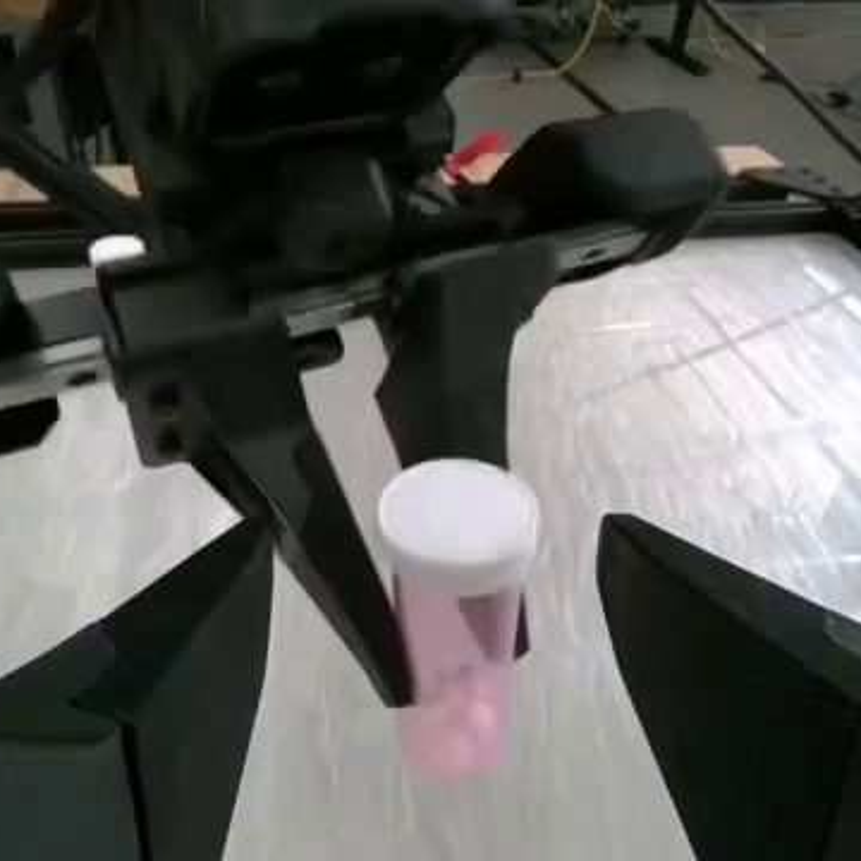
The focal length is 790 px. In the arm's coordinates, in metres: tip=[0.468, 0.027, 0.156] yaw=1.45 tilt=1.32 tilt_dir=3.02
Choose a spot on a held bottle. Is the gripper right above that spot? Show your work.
Held bottle: at (453, 608)
Where the gripper would land: (451, 589)
Offset right in the picture ≈ 0.001 m
Offset up in the picture ≈ 0.005 m (as if seen from straight overhead; perspective puts the point's pixel below the landing spot)
Picture right, in the arm's axes = (cos(yaw), sin(yaw)) = (cos(1.45), sin(1.45)) = (0.121, 0.993)
Picture up, in the arm's axes = (-sin(yaw), cos(yaw)) = (-0.993, 0.121)
Move = offset right * picture right + offset up * picture up = 0.001 * (0.121, 0.993) + 0.005 * (-0.993, 0.121) = (-0.005, 0.002) m
Goal = tip + move = (0.468, 0.027) + (-0.005, 0.002) = (0.463, 0.029) m
Length of the move = sqrt((-0.005)^2 + 0.002^2) = 0.005 m
Lined up (within 0.02 m)? 0.005 < 0.02, so yes
